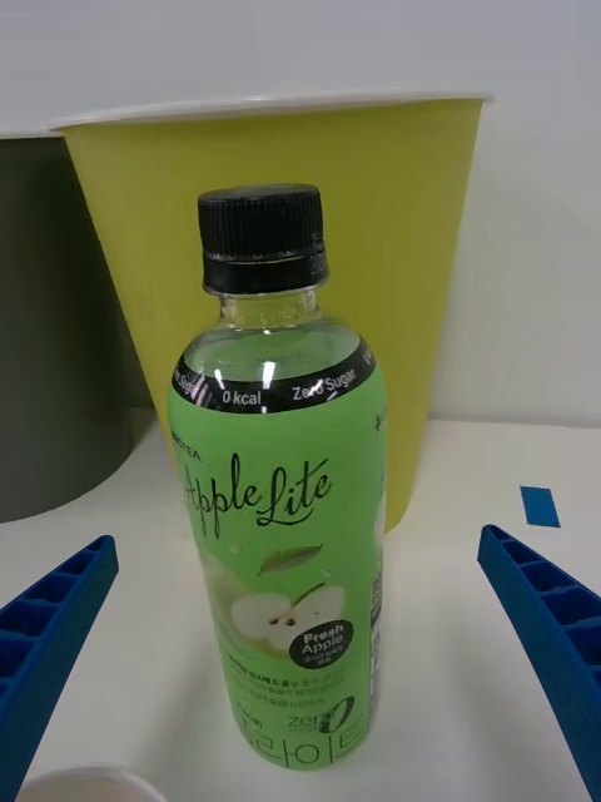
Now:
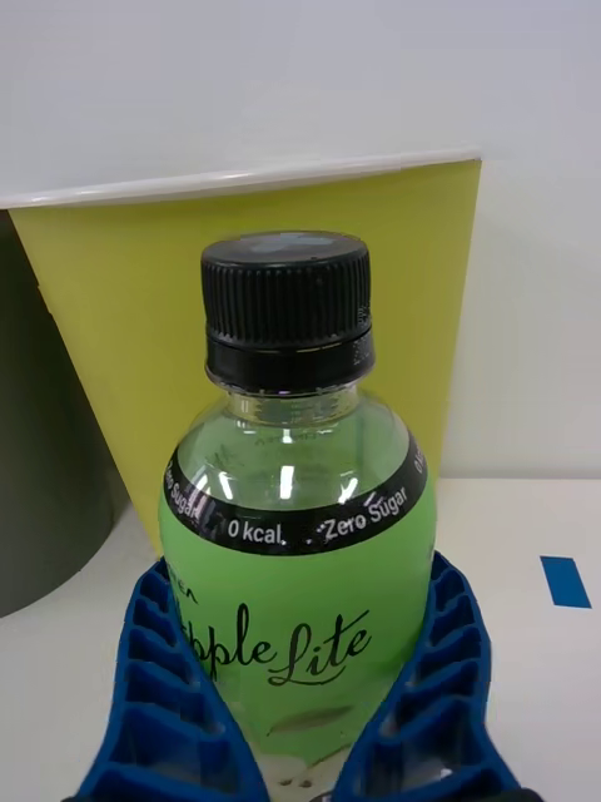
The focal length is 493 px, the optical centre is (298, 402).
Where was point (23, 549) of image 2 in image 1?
[54, 456]
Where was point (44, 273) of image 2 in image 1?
[92, 190]
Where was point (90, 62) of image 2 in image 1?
[125, 4]
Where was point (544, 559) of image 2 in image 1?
[523, 489]
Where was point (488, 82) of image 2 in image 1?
[499, 36]
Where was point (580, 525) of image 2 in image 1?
[559, 463]
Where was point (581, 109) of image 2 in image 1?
[586, 65]
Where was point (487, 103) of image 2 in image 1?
[497, 57]
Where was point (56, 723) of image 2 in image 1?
hidden
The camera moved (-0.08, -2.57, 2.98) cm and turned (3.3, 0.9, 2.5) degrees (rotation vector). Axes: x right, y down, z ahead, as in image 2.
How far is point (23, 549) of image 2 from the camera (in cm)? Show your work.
Match in image 1: (54, 456)
Lens distortion: small
Without the rotation = (54, 456) rotated by (-3.3, -0.9, -2.5) degrees = (45, 496)
Shift in y = 496 - 549 = -53 px
Pixels from centre = 496 - 402 = 94 px
Depth = (focal length × move down - pixels from centre × move ahead) / shift = (493 × (-2.57) - 94 × 2.98) / (-53) = (-1267.01 - 280.12) / (-53) = -1547.13 / (-53) = 29.2 cm
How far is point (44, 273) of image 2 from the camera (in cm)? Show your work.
Match in image 1: (92, 190)
Lens distortion: small
Without the rotation = (92, 190) rotated by (-3.3, -0.9, -2.5) degrees = (79, 231)
Shift in y = 231 - 273 = -42 px
Pixels from centre = 231 - 402 = -171 px
Depth = (focal length × move down - pixels from centre × move ahead) / shift = (493 × (-2.57) - (-171) × 2.98) / (-42) = (-1267.01 - (-509.58)) / (-42) = -757.43 / (-42) = 18.0 cm
